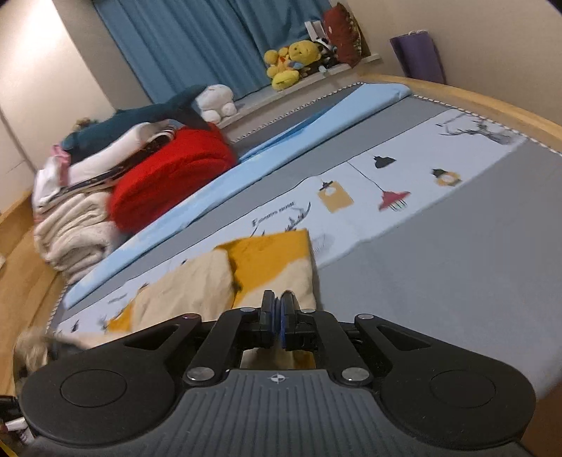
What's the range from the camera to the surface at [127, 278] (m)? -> It's 0.842 m away.
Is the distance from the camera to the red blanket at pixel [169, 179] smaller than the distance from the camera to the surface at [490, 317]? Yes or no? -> no
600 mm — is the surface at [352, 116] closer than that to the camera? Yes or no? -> no
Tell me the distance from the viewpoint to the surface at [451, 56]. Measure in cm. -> That's 84.1 cm.
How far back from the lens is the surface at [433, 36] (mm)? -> It's 859 mm away.
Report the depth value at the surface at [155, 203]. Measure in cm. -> Maybe 98.0 cm.
